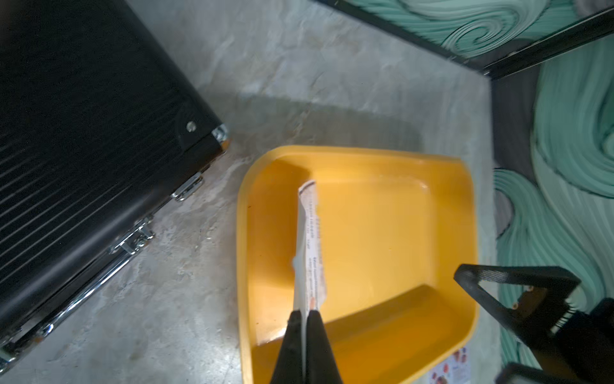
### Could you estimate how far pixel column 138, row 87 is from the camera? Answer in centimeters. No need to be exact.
15 cm.

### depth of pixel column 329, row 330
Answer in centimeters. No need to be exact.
28 cm.

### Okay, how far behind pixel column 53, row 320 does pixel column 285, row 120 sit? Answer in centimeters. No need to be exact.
11 cm.

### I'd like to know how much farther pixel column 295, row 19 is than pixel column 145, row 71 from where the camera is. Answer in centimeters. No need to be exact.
13 cm.

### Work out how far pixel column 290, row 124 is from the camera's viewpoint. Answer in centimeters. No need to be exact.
27 cm.

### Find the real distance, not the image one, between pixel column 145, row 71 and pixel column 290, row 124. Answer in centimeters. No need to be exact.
15 cm.

